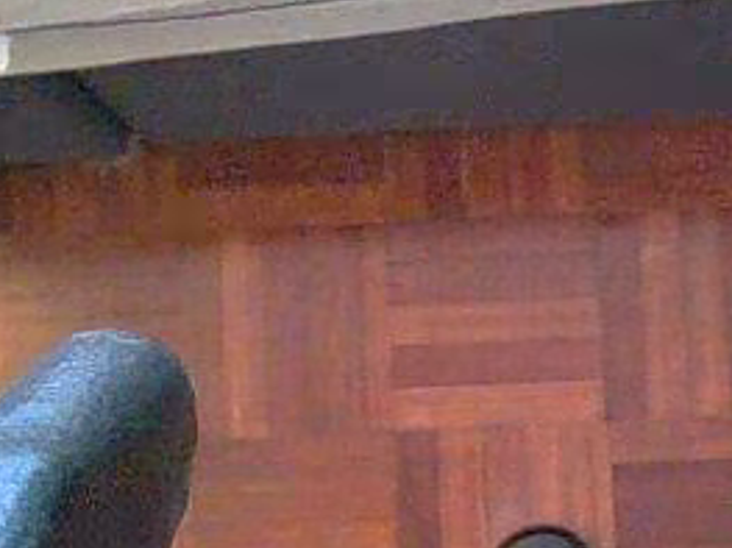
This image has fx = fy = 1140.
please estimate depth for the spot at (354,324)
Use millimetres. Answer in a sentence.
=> The spot at (354,324) has a depth from the camera of 679mm.
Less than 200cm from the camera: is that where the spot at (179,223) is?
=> Yes.
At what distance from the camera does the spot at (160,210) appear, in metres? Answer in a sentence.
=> In camera coordinates, the spot at (160,210) has a depth of 0.697m.
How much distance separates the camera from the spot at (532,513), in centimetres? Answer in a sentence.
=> The distance between the lens and the spot at (532,513) is 65.5cm.
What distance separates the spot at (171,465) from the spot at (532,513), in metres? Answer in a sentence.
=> The distance of the spot at (171,465) from the spot at (532,513) is about 0.581m.
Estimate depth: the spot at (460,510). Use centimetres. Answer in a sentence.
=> In this image, the depth of the spot at (460,510) is roughly 65.9cm.
